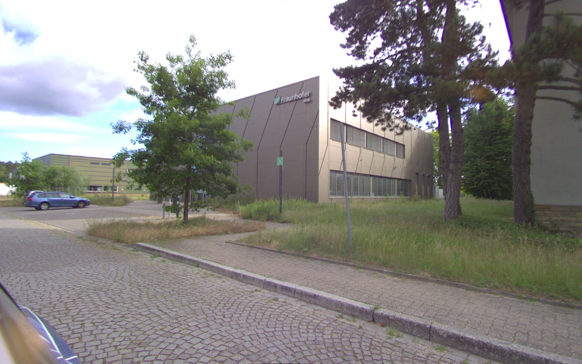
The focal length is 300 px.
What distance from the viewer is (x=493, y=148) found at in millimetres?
43241

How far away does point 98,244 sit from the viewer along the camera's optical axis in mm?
8850

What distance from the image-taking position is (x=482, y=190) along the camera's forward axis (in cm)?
4239

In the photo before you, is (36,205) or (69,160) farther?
(69,160)

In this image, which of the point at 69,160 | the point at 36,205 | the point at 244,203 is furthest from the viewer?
the point at 69,160

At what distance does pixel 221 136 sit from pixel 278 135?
45.8 ft

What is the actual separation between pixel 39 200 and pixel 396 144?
34685mm

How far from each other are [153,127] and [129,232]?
3.54m

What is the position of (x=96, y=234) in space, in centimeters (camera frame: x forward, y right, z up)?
(1063, -669, -181)

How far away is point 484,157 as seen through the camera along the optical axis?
4302 centimetres

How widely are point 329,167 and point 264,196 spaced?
625 centimetres

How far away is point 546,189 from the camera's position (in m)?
14.1

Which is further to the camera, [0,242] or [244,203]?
[244,203]

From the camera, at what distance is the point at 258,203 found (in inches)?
784

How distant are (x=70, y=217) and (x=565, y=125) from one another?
26.9m

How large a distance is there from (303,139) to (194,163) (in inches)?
573

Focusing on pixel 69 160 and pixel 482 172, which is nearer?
pixel 482 172

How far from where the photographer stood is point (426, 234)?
819 centimetres

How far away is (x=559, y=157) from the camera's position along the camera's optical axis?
545 inches

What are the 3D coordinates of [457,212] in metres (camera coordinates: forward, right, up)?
(11.98, 6.78, -1.22)

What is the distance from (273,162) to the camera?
84.0 ft

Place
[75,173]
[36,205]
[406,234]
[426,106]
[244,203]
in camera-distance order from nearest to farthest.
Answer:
[406,234]
[426,106]
[244,203]
[36,205]
[75,173]

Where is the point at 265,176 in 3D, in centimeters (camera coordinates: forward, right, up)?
(2630, -179, 37)
